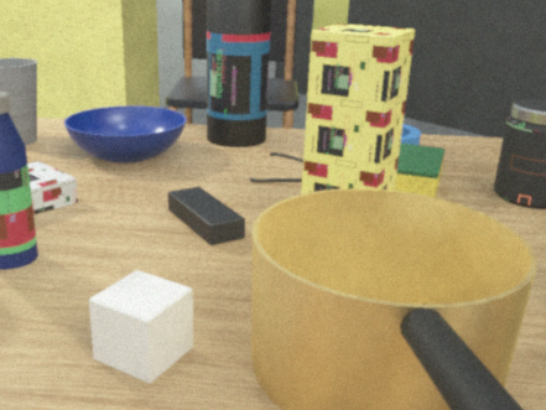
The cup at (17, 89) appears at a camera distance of 32.5 inches.
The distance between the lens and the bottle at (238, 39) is 32.9 inches.
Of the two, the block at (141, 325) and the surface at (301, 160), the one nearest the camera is the block at (141, 325).
